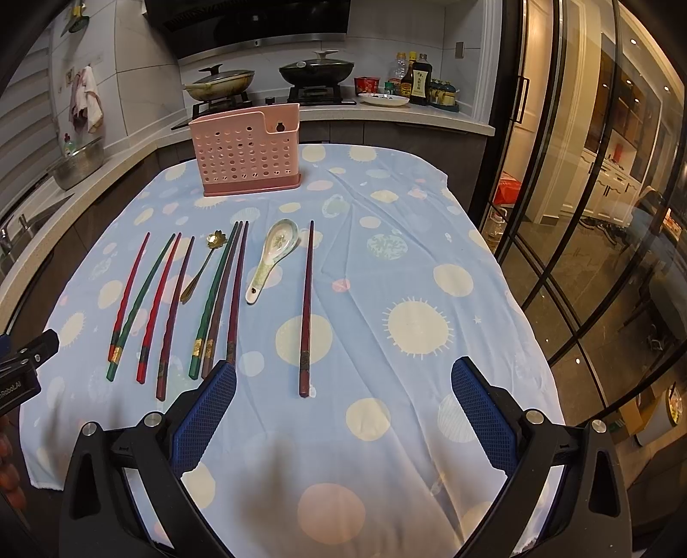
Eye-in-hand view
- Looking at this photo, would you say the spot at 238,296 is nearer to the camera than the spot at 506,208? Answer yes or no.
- Yes.
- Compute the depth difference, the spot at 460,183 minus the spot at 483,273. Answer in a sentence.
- Relative to the camera, the spot at 460,183 is deeper than the spot at 483,273 by 28 inches.
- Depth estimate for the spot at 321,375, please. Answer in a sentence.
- Measured from the camera, the spot at 321,375 is 8 inches away.
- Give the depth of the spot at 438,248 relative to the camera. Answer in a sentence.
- The spot at 438,248 lies at roughly 13 inches from the camera.
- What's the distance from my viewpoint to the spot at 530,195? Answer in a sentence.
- The z-distance from the camera to the spot at 530,195 is 30 inches.
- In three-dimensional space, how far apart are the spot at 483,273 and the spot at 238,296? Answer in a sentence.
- The straight-line distance between the spot at 483,273 and the spot at 238,296 is 11 inches.
